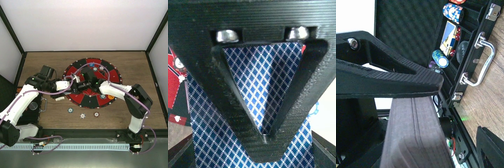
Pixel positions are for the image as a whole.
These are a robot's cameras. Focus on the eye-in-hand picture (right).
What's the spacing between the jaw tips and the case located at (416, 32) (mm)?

441 mm

